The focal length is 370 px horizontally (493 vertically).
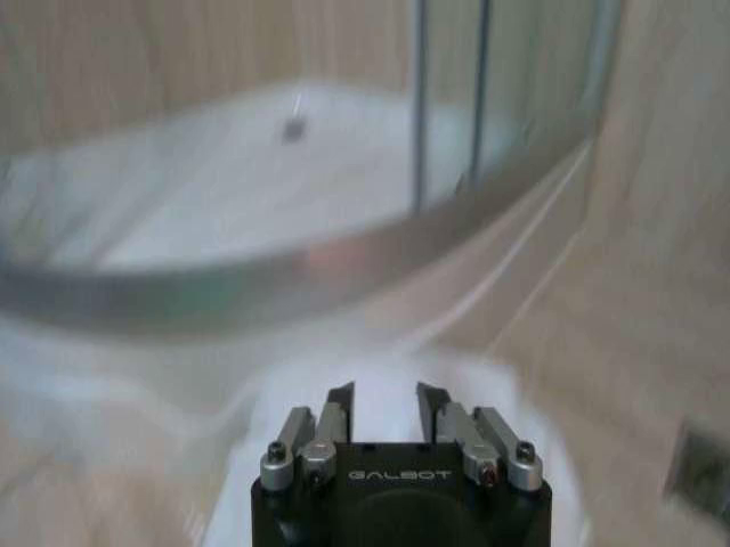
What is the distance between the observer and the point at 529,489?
123mm
